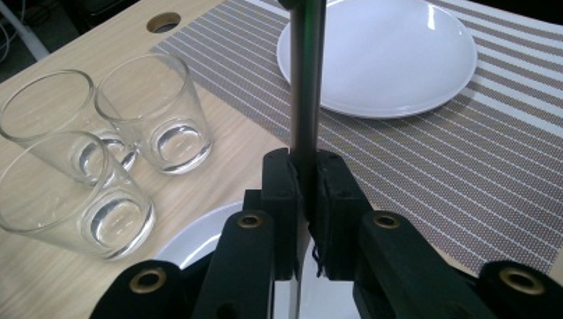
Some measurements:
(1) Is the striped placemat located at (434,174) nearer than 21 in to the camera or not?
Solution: yep
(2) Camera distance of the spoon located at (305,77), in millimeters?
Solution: 81
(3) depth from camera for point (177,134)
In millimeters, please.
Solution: 236
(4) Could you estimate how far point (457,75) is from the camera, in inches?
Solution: 11.5
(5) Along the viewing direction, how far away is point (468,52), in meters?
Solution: 0.304
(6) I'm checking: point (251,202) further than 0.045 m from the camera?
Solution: yep
